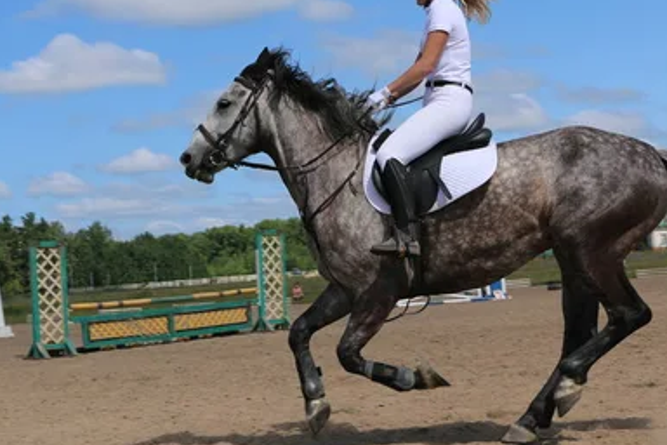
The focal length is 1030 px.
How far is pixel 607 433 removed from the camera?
284 inches

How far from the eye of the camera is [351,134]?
24.5 feet

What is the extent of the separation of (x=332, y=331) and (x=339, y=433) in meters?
13.1

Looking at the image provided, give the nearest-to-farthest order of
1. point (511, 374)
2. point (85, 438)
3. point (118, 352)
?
point (85, 438), point (511, 374), point (118, 352)

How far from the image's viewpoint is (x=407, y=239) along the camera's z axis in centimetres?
678

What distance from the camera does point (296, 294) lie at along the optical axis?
35.2 m

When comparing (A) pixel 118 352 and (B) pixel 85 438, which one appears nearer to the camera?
(B) pixel 85 438

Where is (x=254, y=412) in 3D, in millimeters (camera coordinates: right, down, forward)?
(-720, 1728, 9436)

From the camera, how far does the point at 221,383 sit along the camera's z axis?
1234cm

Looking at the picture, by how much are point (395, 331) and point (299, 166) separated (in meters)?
13.4

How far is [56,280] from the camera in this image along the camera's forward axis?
18777 millimetres

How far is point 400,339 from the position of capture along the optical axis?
58.9ft

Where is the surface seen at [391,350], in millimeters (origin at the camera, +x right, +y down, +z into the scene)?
(881, 1943, 15925)

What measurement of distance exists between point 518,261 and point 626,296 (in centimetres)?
75

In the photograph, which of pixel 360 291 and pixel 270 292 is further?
pixel 270 292

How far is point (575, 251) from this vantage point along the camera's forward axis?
695cm

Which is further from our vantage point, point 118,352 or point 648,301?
point 648,301

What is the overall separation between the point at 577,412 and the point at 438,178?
8.45ft

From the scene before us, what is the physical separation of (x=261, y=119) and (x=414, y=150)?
127 cm

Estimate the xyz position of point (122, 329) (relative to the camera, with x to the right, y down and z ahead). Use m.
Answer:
(-4.13, 2.09, 20.12)

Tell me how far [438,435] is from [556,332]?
9.24m

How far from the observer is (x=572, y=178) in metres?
6.95

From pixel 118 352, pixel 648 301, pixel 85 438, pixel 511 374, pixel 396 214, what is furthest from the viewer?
pixel 648 301
